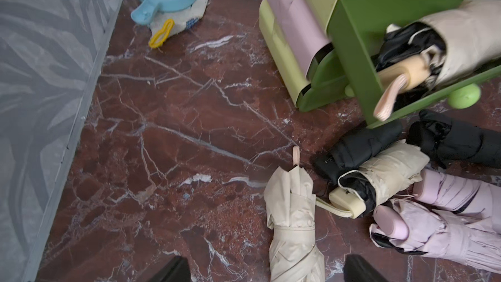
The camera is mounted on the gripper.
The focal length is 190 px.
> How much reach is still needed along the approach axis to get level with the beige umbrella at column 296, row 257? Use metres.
0.100 metres.
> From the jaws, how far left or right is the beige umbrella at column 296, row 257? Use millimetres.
39 millimetres to the right.
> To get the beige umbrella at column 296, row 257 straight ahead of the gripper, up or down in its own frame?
Down.
